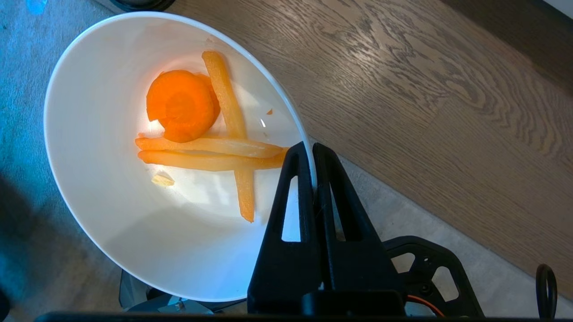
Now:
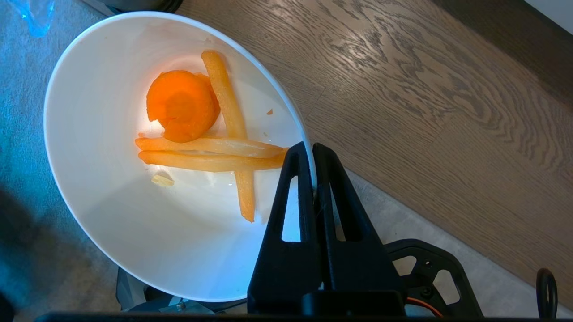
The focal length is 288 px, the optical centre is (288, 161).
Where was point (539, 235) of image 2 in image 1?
[542, 226]
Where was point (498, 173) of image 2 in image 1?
[496, 159]
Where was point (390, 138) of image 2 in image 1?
[384, 124]
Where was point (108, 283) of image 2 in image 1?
[102, 276]
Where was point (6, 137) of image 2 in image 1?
[9, 127]
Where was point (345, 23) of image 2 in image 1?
[336, 11]
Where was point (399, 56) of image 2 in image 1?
[390, 42]
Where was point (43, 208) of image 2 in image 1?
[42, 198]
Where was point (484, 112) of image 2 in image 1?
[478, 97]
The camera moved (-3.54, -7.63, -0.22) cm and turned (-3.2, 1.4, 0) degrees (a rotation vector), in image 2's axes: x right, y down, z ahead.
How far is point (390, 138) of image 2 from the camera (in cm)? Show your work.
Same point in image 1: (384, 124)
Lens distortion: small
With the camera's turn undone = (384, 124) rotated by (3.2, -1.4, 0) degrees = (377, 108)
Parallax in y = 108 − 138 = -30 px
Pixels from centre = 108 − 161 = -53 px
Depth = (focal length × move down − pixels from centre × move ahead) / parallax = (288 × (-7.63) − (-53) × (-0.22)) / (-30) = (-2197.44 − 11.66) / (-30) = -2209.1 / (-30) = 73.6 cm
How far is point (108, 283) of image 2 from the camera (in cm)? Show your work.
Same point in image 1: (102, 276)
Lens distortion: small
With the camera's turn undone = (102, 276) rotated by (3.2, -1.4, 0) degrees = (96, 259)
Parallax in y = 259 − 283 = -24 px
Pixels from centre = 259 − 161 = 98 px
Depth = (focal length × move down − pixels from centre × move ahead) / parallax = (288 × (-7.63) − 98 × (-0.22)) / (-24) = (-2197.44 − (-21.56)) / (-24) = -2175.88 / (-24) = 90.7 cm
